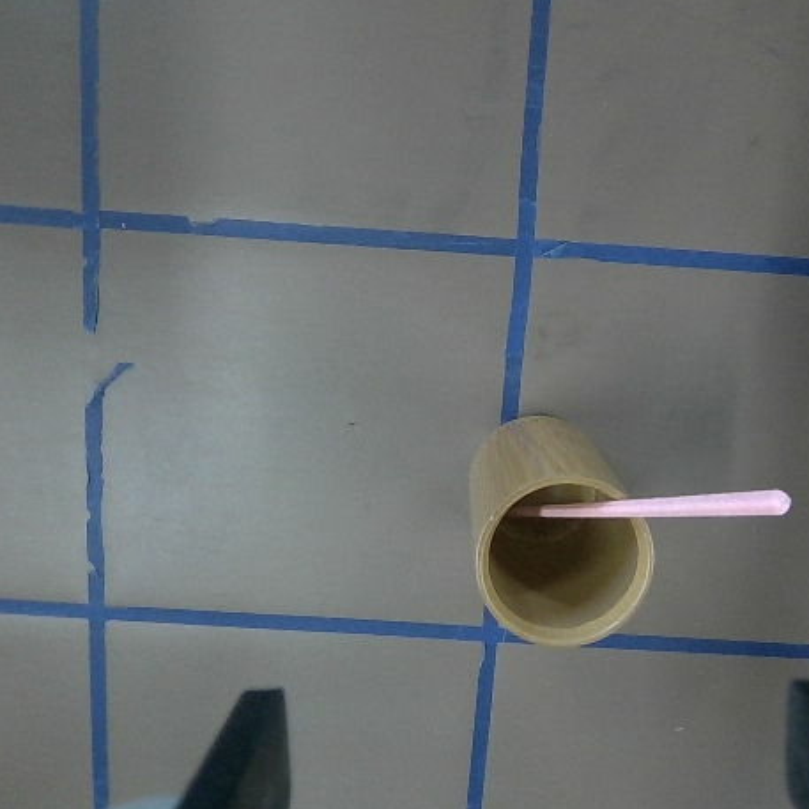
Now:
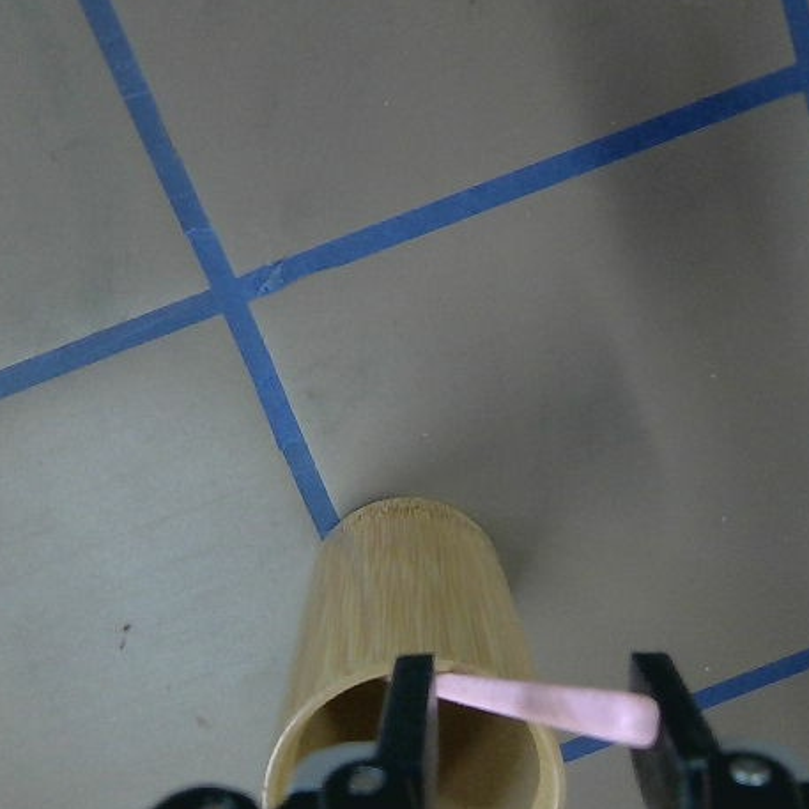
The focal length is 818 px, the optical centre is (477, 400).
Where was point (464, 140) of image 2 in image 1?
[709, 221]
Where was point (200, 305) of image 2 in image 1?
[505, 246]
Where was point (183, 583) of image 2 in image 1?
[401, 411]
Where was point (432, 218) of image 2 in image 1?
[667, 258]
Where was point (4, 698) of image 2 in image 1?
[250, 433]
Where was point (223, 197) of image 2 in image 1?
[552, 188]
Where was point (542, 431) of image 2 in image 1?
[668, 419]
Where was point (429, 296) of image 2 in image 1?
[642, 304]
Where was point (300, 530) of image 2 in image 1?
[490, 412]
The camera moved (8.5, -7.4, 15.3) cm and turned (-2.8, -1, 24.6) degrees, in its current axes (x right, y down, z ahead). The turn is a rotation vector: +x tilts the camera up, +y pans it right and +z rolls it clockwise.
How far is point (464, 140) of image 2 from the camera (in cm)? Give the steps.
Same point in image 1: (709, 221)
Lens distortion: small
With the camera's turn undone = (709, 221) rotated by (2.8, 1, -24.6) degrees = (621, 94)
Parallax in x = 621 - 464 = 157 px
Pixels from centre = 621 - 477 = 144 px
Depth = (focal length * move right - pixels from centre * move ahead) / parallax = (818 * 8.5 - 144 * 15.3) / 157 = (6953 - 2203.2) / 157 = 4749.8 / 157 = 30.3 cm
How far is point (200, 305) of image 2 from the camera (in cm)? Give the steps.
Same point in image 1: (505, 246)
Lens distortion: small
With the camera's turn undone = (505, 246) rotated by (2.8, 1, -24.6) degrees = (443, 205)
Parallax in x = 443 - 200 = 243 px
Pixels from centre = 443 - 477 = -34 px
Depth = (focal length * move right - pixels from centre * move ahead) / parallax = (818 * 8.5 - (-34) * 15.3) / 243 = (6953 - (-520.2)) / 243 = 7473.2 / 243 = 30.8 cm
